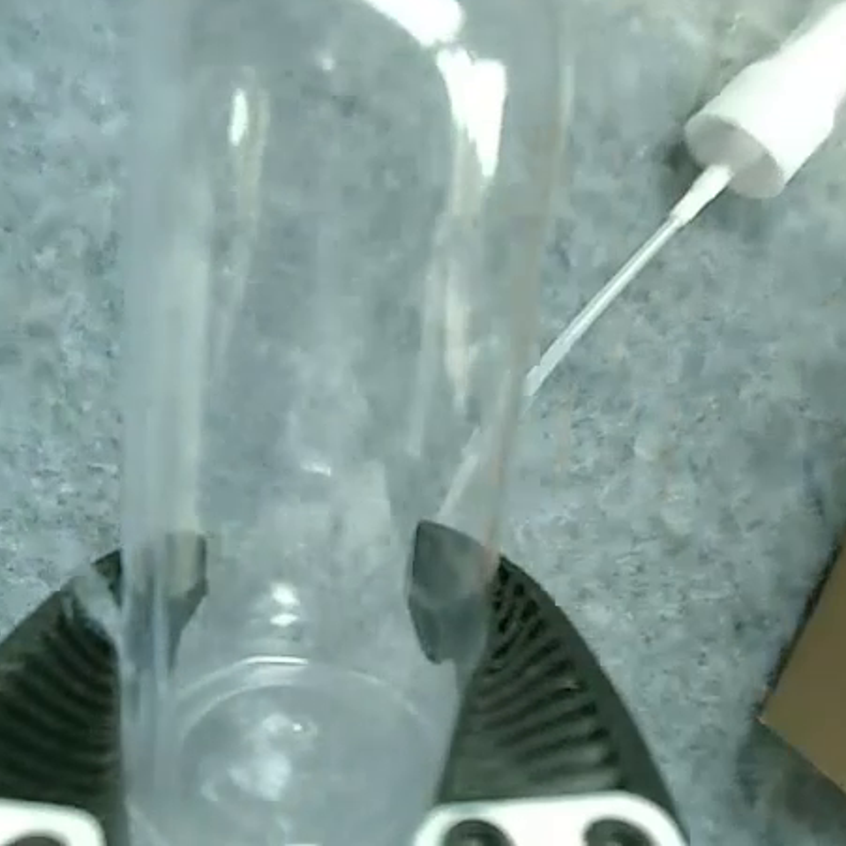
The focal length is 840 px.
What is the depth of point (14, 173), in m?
0.169
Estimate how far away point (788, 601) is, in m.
0.193
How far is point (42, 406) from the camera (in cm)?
17.3
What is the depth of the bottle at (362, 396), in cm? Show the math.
Actual size ≈ 8.1 cm
Edge pixels: (126, 380), (519, 408)
Apparent size = √((519 − 126)² + (408 − 380)²) = 394 px
Depth = focal length × actual size ÷ apparent size = 840 × 8.1 ÷ 394 = 17.3 cm
